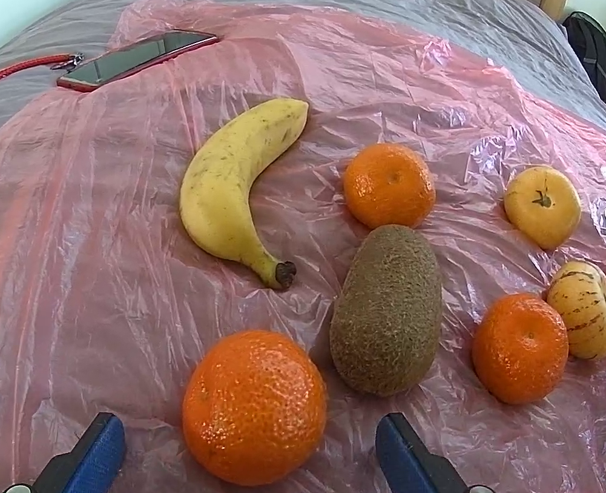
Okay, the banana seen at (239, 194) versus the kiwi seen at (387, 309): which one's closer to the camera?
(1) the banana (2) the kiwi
2
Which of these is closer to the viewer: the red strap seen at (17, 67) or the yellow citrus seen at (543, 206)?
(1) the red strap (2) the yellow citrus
2
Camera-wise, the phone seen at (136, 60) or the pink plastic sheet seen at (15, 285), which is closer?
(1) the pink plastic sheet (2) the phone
1
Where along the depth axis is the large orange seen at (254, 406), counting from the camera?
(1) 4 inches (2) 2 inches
1
